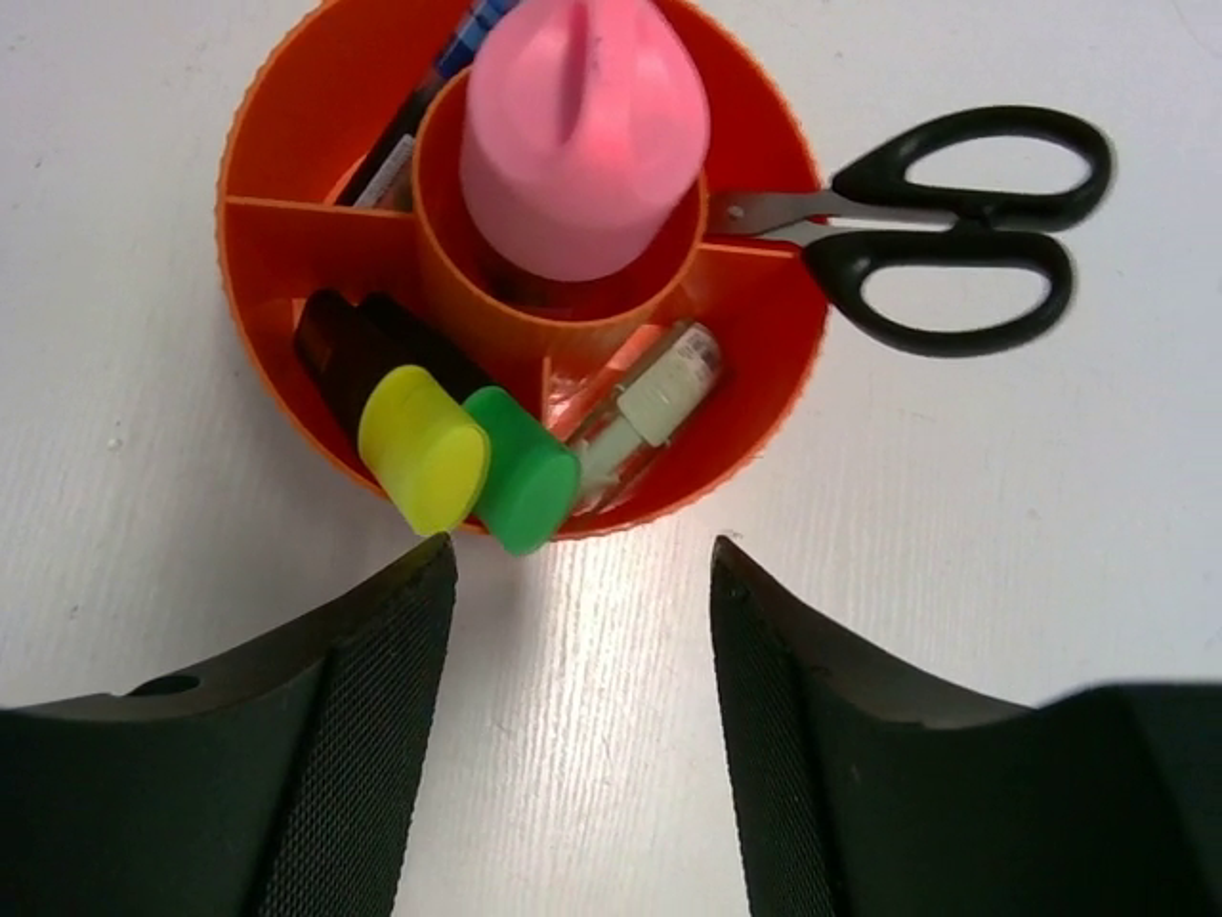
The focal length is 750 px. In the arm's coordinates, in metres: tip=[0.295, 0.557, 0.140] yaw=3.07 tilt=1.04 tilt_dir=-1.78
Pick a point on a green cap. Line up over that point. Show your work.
Green cap: at (524, 505)
Where the gripper would land: (518, 562)
Offset right in the picture ≈ -0.011 m
Offset up in the picture ≈ 0.009 m
Picture right, in the arm's axes = (cos(yaw), sin(yaw)) = (cos(3.07), sin(3.07)) = (-0.997, 0.072)
Picture up, in the arm's axes = (-sin(yaw), cos(yaw)) = (-0.072, -0.997)
Move = offset right × picture right + offset up × picture up = -0.011 × (-0.997, 0.072) + 0.009 × (-0.072, -0.997) = (0.010, -0.010) m
Target = tip + move = (0.295, 0.557) + (0.010, -0.010) = (0.305, 0.547) m
Length of the move = √(0.010² + (-0.010)²) = 0.014 m
Already lined up (within 0.02 m)? 0.014 < 0.02, so yes
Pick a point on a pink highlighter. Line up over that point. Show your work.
Pink highlighter: at (587, 106)
Where the gripper would land: (518, 562)
Offset right in the picture ≈ -0.008 m, after correcting for the viewing angle (in raw pixels, the point is right of the landing spot)
Offset up in the picture ≈ 0.068 m
Picture right, in the arm's axes = (cos(yaw), sin(yaw)) = (cos(3.07), sin(3.07)) = (-0.997, 0.072)
Picture up, in the arm's axes = (-sin(yaw), cos(yaw)) = (-0.072, -0.997)
Move = offset right × picture right + offset up × picture up = -0.008 × (-0.997, 0.072) + 0.068 × (-0.072, -0.997) = (0.003, -0.068) m
Target = tip + move = (0.295, 0.557) + (0.003, -0.068) = (0.298, 0.489) m
Length of the move = √(0.003² + (-0.068)²) = 0.068 m
Already lined up (within 0.02 m)? 0.068 ≥ 0.02, so no
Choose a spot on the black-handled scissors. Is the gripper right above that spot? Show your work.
Black-handled scissors: at (995, 224)
Where the gripper would land: (518, 562)
Offset right in the picture ≈ 0.091 m
Offset up in the picture ≈ 0.074 m
Picture right, in the arm's axes = (cos(yaw), sin(yaw)) = (cos(3.07), sin(3.07)) = (-0.997, 0.072)
Picture up, in the arm's axes = (-sin(yaw), cos(yaw)) = (-0.072, -0.997)
Move = offset right × picture right + offset up × picture up = 0.091 × (-0.997, 0.072) + 0.074 × (-0.072, -0.997) = (-0.096, -0.067) m
Target = tip + move = (0.295, 0.557) + (-0.096, -0.067) = (0.199, 0.490) m
Length of the move = √((-0.096)² + (-0.067)²) = 0.117 m
Lined up (within 0.02 m)? 0.117 ≥ 0.02, so no
